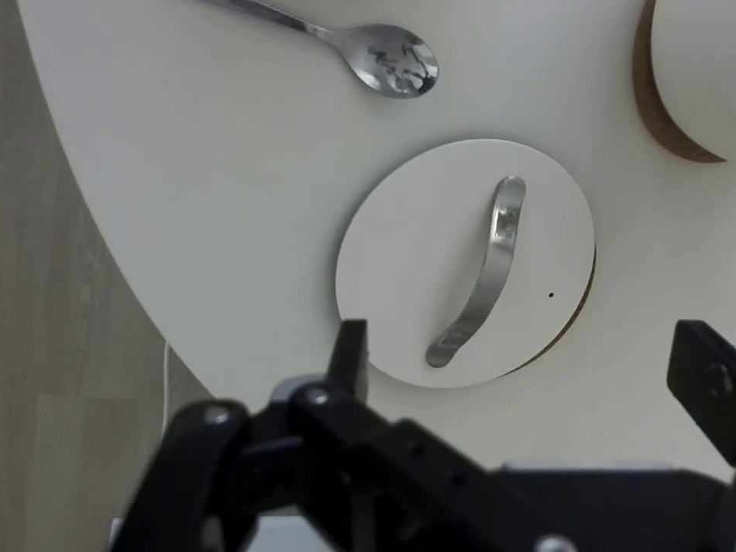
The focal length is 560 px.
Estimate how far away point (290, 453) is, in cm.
11.2
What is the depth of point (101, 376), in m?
1.13
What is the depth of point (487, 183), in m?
0.40
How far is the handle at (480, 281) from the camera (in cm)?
43.4
